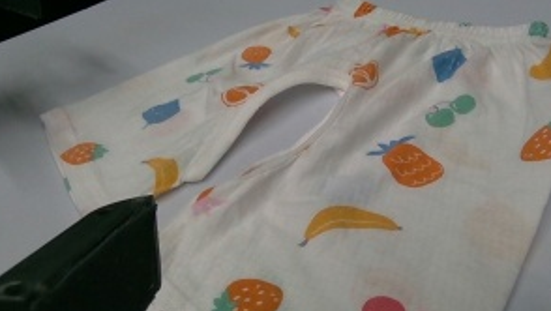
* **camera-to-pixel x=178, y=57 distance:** 38.0 cm
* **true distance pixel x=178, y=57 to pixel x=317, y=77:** 15.7 cm
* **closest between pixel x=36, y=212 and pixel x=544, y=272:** pixel x=544, y=272
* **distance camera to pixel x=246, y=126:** 27.2 cm
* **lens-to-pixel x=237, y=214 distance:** 20.9 cm
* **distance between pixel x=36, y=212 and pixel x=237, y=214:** 13.3 cm
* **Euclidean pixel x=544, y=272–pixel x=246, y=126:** 18.7 cm
